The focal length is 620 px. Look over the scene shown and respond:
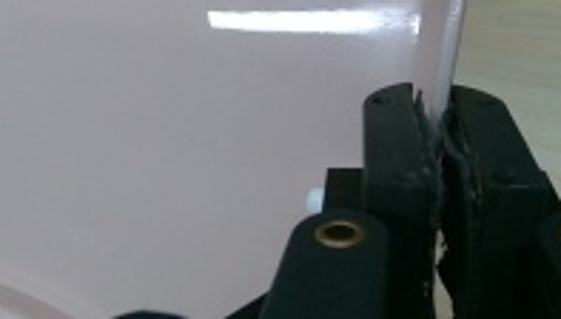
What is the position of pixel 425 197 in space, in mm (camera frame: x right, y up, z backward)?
(18, -5, -75)

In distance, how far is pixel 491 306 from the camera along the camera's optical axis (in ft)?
0.245

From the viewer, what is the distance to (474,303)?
0.075 meters

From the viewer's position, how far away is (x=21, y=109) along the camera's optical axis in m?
0.176

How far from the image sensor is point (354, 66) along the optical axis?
124 mm

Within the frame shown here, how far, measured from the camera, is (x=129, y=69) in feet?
0.520

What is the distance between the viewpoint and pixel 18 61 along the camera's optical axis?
17.6 cm

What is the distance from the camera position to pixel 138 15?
15.8 centimetres

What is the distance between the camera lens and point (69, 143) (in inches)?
6.63

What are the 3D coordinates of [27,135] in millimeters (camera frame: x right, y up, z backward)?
(-66, 7, -175)

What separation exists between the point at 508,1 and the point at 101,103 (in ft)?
0.691

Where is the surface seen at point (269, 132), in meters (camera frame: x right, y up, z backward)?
(-0.002, 0.006, -0.134)

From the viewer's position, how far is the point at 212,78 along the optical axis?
0.474 ft

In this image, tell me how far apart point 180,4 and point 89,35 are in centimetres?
2.9

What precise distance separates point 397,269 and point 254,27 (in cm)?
7.9
